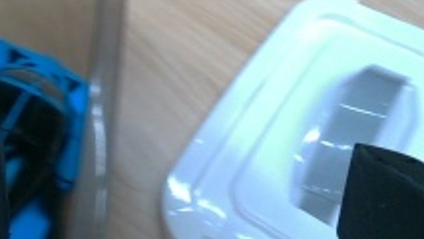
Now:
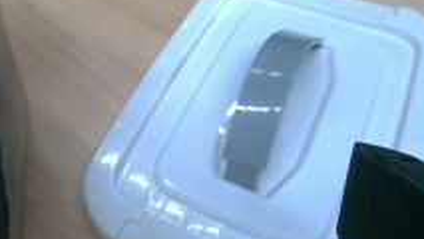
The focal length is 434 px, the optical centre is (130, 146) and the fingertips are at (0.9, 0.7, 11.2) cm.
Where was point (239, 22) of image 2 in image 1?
[323, 49]
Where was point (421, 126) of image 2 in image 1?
out of view
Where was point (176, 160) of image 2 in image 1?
[253, 182]
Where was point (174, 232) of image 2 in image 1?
out of view
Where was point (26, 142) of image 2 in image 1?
[109, 147]
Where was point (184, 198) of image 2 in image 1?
[259, 221]
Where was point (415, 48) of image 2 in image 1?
out of view
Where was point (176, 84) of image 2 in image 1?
[255, 105]
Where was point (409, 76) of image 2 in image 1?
out of view
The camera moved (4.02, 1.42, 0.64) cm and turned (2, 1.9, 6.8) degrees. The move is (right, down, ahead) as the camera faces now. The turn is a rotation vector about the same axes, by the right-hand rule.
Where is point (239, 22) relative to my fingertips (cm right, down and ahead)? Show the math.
Match in image 1: (323, 49)
Lens distortion: small
Corrected for the turn = (323, 49) rotated by (-2, -1.9, -6.8) degrees = (293, 45)
Disparity in x = 293 - 239 = 54 px
Pixels from centre = 293 - 130 = 163 px
Depth = (focal length × move right - pixels from centre × move ahead) / disparity = (434 × 4.02 - 163 × 0.64) / 54 = (1744.68 - 104.32) / 54 = 1640.36 / 54 = 30.4 cm
Right of the camera = (x - centre x) × depth / focal length = (239 - 130) × 30.4 / 434 = 7.6 cm
Down from the camera = (y - centre y) × depth / focal length = (22 - 146) × 30.4 / 434 = -8.7 cm
Offset = (right, down, depth) - fingertips = (7.6, -8.7, 30.4) - (0.9, 0.7, 11.2) = (6.7, -9.4, 19.2) cm
Would closing now pinch that exact spot? no
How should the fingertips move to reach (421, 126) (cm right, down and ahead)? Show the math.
Match in image 1: out of view, so can't triangulate
Depth ≈ 24.9 cm
Right of the camera = (x - centre x) × depth / focal length = (421 - 130) × 24.9 / 434 = 16.7 cm
Down from the camera = (y - centre y) × depth / focal length = (126 - 146) × 24.9 / 434 = -1.1 cm
Offset = (right, down, depth) - fingertips = (16.7, -1.1, 24.9) - (0.9, 0.7, 11.2) = (15.8, -1.8, 13.7) cm
Would closing now pinch that exact spot? no
